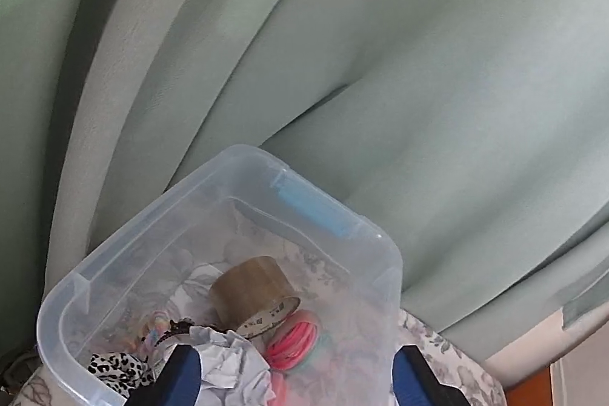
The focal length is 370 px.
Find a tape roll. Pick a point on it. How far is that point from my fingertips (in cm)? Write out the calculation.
Where the fingertips would meet: at (294, 352), depth ≈ 13.1 cm
Tape roll: at (253, 297), depth ≈ 33.1 cm
Forward = object depth - fingertip depth = 33.1 - 13.1 = 20.0 cm
Right of the fingertips ≈ -3.7 cm
Down from the fingertips ≈ 0.3 cm
Distance = √(forward² + right² + down²) = √(20.0² + (-3.7)² + 0.3²) = 20.3 cm
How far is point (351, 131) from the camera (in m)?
0.368
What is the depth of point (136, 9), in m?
0.164
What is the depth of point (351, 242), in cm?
36.6
